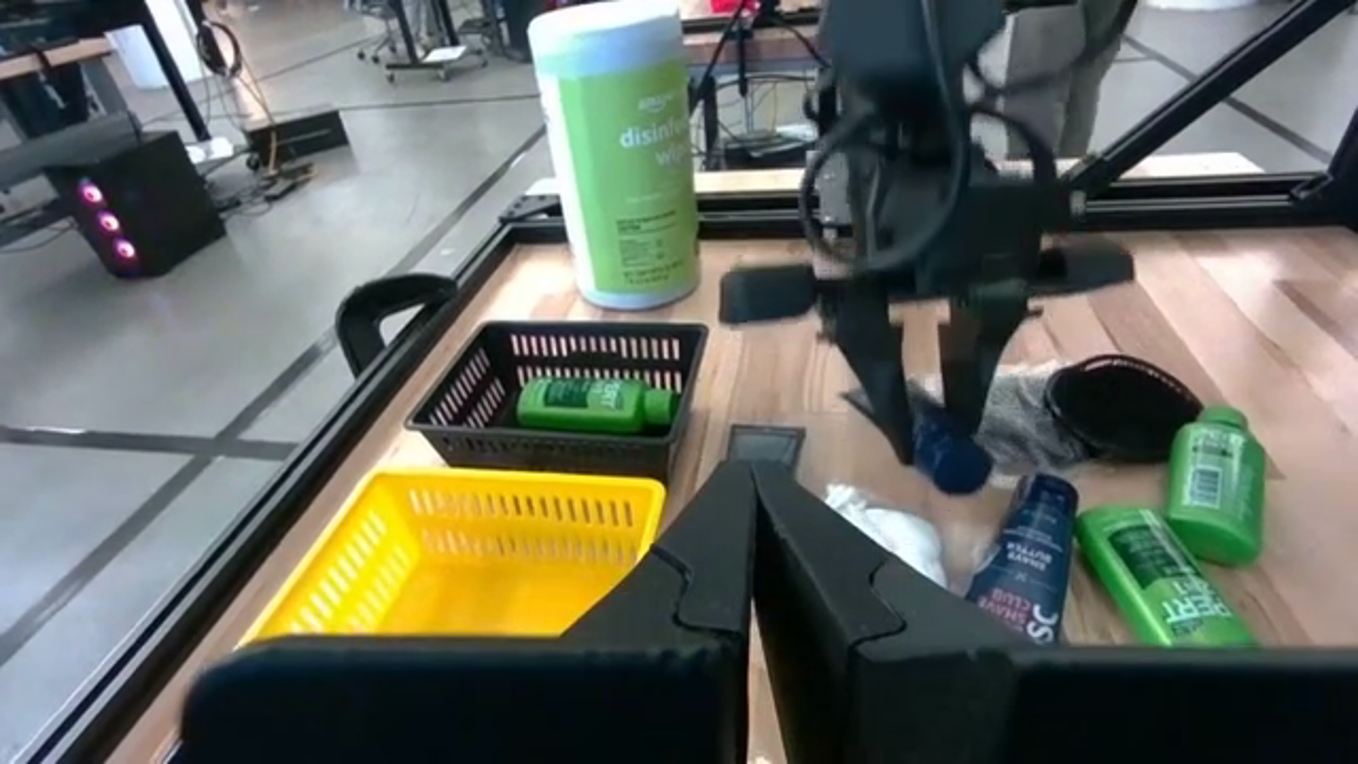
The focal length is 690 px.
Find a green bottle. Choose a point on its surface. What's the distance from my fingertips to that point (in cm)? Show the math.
Where the fingertips would meet: pixel (747, 508), depth ≈ 11.0 cm
Green bottle: pixel (1214, 508), depth ≈ 31.2 cm
Forward = object depth - fingertip depth = 31.2 - 11.0 = 20.2 cm
Right of the fingertips ≈ 23.4 cm
Down from the fingertips ≈ 3.6 cm
Distance = √(forward² + right² + down²) = √(20.2² + 23.4² + 3.6²) = 31.1 cm
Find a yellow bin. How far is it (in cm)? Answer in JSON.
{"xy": [469, 552], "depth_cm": 35.7}
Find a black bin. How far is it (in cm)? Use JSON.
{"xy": [516, 351], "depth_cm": 46.3}
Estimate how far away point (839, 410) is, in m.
0.43
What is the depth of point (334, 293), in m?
2.62
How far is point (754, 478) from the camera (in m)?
0.10
